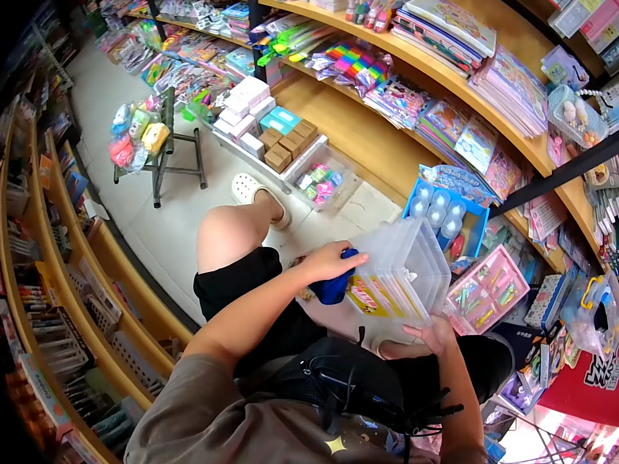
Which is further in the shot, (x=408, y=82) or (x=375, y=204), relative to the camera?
(x=375, y=204)

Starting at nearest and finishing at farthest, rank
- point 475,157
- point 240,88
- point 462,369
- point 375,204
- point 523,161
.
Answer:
point 462,369 → point 475,157 → point 523,161 → point 240,88 → point 375,204

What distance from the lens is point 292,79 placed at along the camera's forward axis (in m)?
0.925

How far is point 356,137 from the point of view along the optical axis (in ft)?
2.856

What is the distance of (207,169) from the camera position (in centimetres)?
94.0

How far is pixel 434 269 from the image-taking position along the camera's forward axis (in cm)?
54.0

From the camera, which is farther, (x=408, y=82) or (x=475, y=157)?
(x=408, y=82)

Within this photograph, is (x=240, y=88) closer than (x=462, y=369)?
No

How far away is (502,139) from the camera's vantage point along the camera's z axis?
1.742 feet

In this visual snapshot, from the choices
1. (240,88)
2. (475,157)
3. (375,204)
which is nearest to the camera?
(475,157)

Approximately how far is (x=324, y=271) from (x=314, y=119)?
68.9 centimetres

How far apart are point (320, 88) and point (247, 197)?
0.544 m

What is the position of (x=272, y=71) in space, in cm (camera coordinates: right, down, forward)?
(-18.6, -70.9, 91.7)

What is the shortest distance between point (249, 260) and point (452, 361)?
421mm

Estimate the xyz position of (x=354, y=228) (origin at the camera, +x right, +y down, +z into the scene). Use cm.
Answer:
(16.8, -1.3, 91.0)

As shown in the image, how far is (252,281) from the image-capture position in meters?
0.403

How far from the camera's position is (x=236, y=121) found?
2.572 feet

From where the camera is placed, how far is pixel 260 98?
0.779 metres

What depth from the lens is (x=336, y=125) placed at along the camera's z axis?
0.876 meters

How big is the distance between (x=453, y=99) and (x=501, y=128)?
23.0cm

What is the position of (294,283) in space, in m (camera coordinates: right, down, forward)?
(-0.025, 0.084, 0.399)

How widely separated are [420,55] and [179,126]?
43.36 inches

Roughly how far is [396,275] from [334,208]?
1.773 feet
